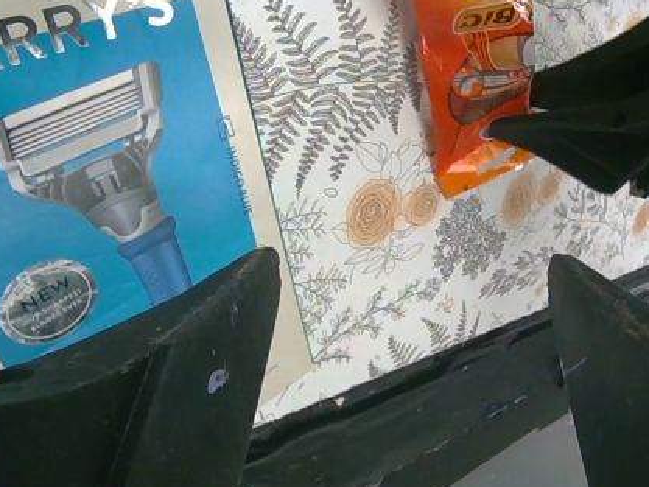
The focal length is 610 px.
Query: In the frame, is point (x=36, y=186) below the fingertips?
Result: No.
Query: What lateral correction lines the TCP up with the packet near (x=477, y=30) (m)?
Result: Looks like 0.029 metres right.
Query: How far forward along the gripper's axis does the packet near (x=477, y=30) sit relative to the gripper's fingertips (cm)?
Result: Looks like 16.7 centimetres.
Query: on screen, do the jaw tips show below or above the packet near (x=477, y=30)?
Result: In the shot, the jaw tips are below the packet near (x=477, y=30).
